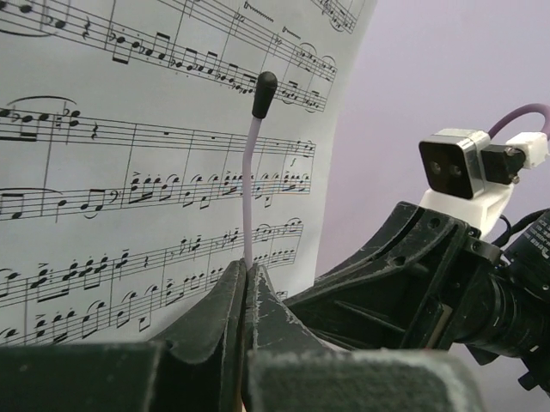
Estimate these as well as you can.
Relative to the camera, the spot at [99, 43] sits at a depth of 9.8 cm.
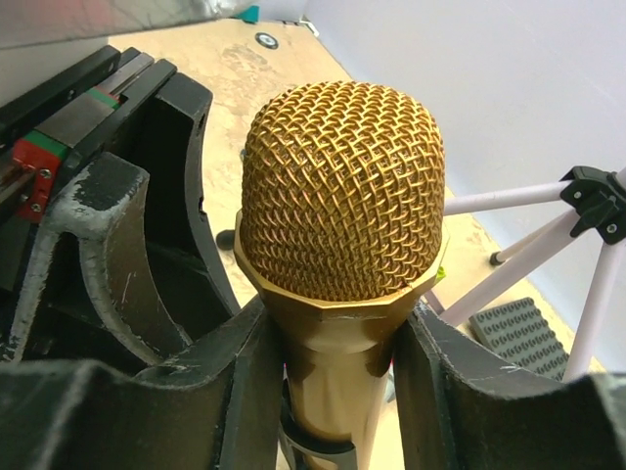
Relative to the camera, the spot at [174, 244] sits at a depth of 14.5 cm.
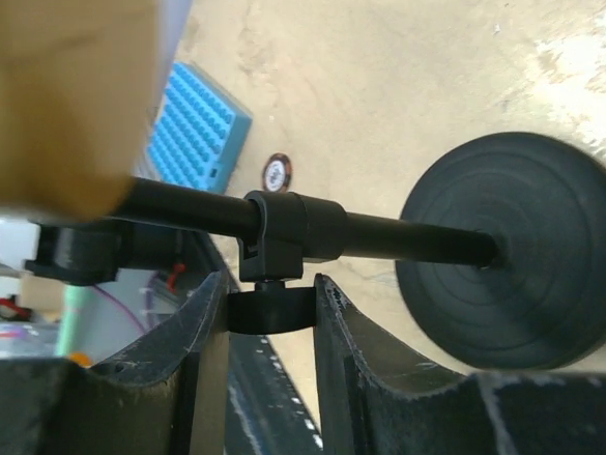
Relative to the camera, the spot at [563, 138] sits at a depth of 21.1 cm.
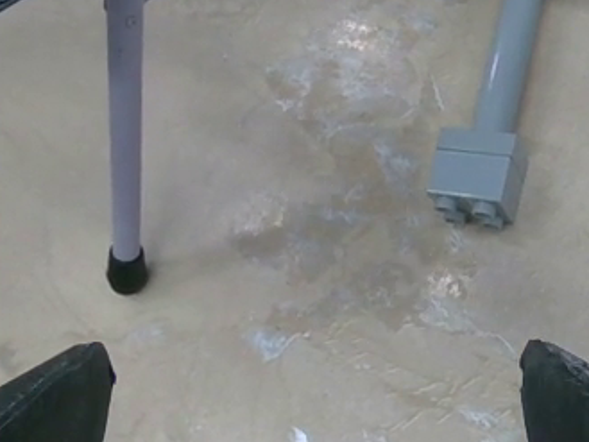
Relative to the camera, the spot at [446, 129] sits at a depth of 32.1 cm.
